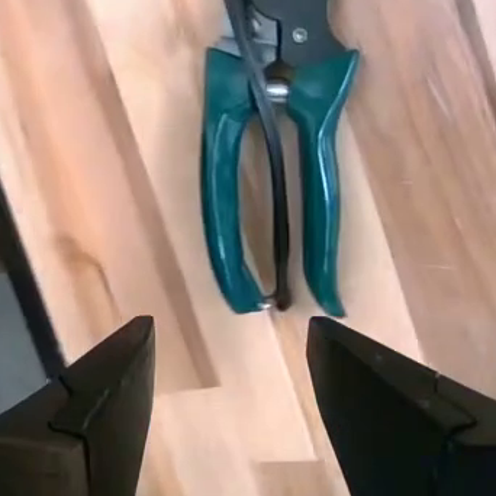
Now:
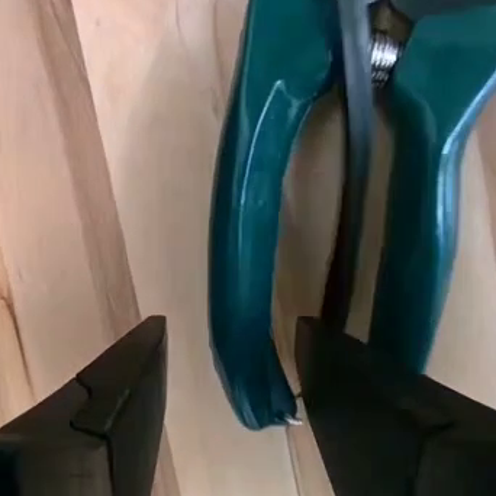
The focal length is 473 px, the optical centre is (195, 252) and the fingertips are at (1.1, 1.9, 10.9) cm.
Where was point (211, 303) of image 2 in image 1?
[209, 256]
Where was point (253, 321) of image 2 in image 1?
[234, 268]
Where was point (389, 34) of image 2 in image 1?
[281, 77]
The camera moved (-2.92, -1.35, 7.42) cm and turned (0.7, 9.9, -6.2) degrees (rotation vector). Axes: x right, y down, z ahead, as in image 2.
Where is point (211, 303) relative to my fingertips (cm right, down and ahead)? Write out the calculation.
Same point in image 1: (209, 256)
Lens distortion: small
With the camera's turn undone = (209, 256) rotated by (-0.7, -9.9, 6.2) degrees = (126, 259)
Parallax in x = 126 - 211 = -85 px
Pixels from centre = 126 - 195 = -69 px
Depth = (focal length · move right - pixels from centre · move ahead) / parallax = (473 · (-2.92) - (-69) · 7.42) / (-85) = (-1381.16 - (-511.98)) / (-85) = -869.18 / (-85) = 10.2 cm
Right of the camera = (x - centre x) · depth / focal length = (211 - 195) · 10.2 / 473 = 0.3 cm
Down from the camera = (y - centre y) · depth / focal length = (303 - 252) · 10.2 / 473 = 1.1 cm
From the fingertips = (right, down, depth) - fingertips = (0.3, 1.1, 10.2) - (1.1, 1.9, 10.9) = (-0.8, -0.8, -0.7) cm
Would closing now pinch that exact spot? yes
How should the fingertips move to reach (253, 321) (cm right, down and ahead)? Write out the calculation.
Same point in image 1: (234, 268)
Lens distortion: small
With the camera's turn undone = (234, 268) rotated by (-0.7, -9.9, 6.2) degrees = (150, 274)
Parallax in x = 150 - 253 = -103 px
Pixels from centre = 150 - 195 = -45 px
Depth = (focal length · move right - pixels from centre · move ahead) / parallax = (473 · (-2.92) - (-45) · 7.42) / (-103) = (-1381.16 - (-333.9)) / (-103) = -1047.26 / (-103) = 10.2 cm
Right of the camera = (x - centre x) · depth / focal length = (253 - 195) · 10.2 / 473 = 1.3 cm
Down from the camera = (y - centre y) · depth / focal length = (321 - 252) · 10.2 / 473 = 1.5 cm
From the fingertips = (right, down, depth) - fingertips = (1.3, 1.5, 10.2) - (1.1, 1.9, 10.9) = (0.2, -0.4, -0.7) cm
Would closing now pinch that exact spot? yes
